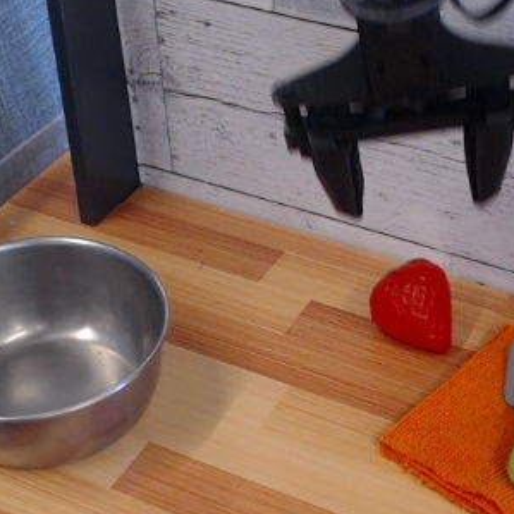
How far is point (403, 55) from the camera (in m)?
0.379
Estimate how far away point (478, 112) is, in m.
0.411
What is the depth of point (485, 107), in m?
0.407
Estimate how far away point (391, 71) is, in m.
0.385
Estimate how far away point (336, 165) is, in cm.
42.3
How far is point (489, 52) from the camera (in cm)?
40.1
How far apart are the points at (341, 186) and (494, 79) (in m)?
0.077
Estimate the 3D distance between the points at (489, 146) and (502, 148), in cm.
0.6
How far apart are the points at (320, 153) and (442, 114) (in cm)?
5.1
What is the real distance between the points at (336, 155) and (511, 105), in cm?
7.1
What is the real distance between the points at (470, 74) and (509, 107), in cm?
2.1
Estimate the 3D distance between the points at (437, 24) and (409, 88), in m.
0.029
